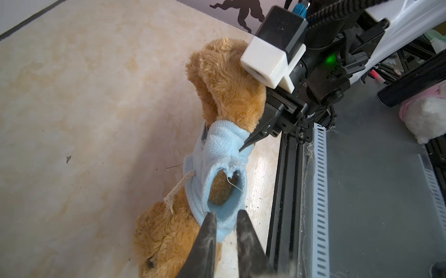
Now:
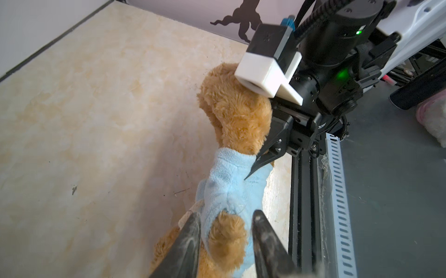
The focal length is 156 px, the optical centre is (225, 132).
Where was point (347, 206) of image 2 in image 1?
[326, 189]
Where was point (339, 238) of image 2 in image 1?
[316, 216]
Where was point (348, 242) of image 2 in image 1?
[324, 220]
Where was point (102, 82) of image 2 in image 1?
[97, 57]
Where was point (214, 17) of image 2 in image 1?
[214, 0]
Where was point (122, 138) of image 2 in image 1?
[116, 113]
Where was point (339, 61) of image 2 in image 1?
[325, 46]
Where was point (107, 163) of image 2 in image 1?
[101, 136]
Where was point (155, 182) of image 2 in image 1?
[149, 157]
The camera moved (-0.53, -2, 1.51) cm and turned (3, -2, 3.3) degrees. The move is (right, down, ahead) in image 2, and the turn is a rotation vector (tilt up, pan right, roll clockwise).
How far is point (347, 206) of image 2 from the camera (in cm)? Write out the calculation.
Match in image 1: (326, 189)
Lens distortion: small
Corrected for the turn = (326, 189) rotated by (-3, 2, -3.3) degrees = (340, 194)
Parallax in y = 194 - 206 = -12 px
Pixels from centre = 194 - 132 = 62 px
Depth = (focal length * move down - pixels from centre * move ahead) / parallax = (156 * (-2) - 62 * 1.51) / (-12) = (-312 - 93.62) / (-12) = -405.62 / (-12) = 33.8 cm
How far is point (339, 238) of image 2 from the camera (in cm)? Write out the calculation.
Match in image 1: (316, 216)
Lens distortion: small, but non-square pixels can throw off triangulation
Depth by eye ≈ 31.4 cm
